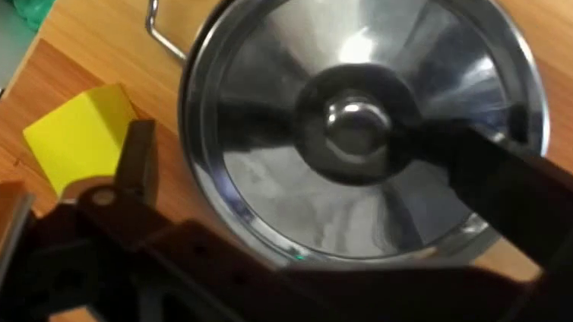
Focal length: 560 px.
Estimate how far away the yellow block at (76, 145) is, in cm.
19.7
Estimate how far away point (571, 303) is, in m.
0.082
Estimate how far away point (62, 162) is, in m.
0.189
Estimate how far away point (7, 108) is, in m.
0.226
